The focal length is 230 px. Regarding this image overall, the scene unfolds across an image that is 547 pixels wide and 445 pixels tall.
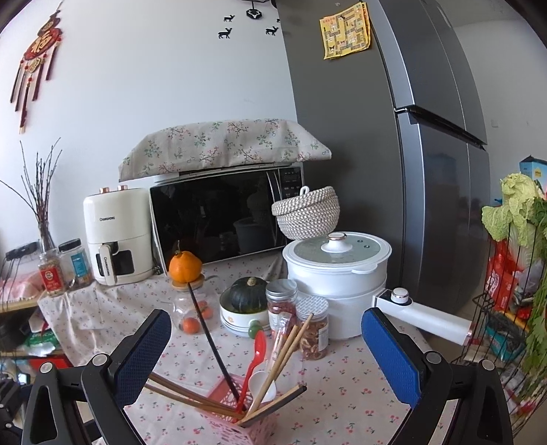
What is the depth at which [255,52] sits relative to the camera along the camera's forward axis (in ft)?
2.881

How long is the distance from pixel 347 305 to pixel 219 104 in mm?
903

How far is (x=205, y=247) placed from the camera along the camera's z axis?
61.8 centimetres

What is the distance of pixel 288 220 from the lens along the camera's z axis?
1.748 ft

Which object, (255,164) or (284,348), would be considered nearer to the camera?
(284,348)

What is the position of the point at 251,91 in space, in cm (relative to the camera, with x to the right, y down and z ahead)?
(-9.6, -59.3, 90.7)

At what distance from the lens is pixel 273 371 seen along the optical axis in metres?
0.179

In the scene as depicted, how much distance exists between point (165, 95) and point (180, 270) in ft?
2.514

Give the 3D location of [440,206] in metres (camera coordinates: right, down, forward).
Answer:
(0.477, -0.058, 0.526)

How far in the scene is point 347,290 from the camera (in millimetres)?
379

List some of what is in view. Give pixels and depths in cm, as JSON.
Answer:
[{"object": "red spoon", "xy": [256, 360], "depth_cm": 23.8}, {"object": "pink perforated utensil holder", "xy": [248, 431], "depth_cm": 16.1}]

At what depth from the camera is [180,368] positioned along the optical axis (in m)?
0.365

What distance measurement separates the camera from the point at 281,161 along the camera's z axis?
25.12 inches

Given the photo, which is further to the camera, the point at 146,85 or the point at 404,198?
the point at 146,85

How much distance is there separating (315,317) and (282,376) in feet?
0.426

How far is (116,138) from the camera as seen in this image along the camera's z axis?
72.9 cm

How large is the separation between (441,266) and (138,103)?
1.286 m

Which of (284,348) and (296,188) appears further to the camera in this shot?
(296,188)
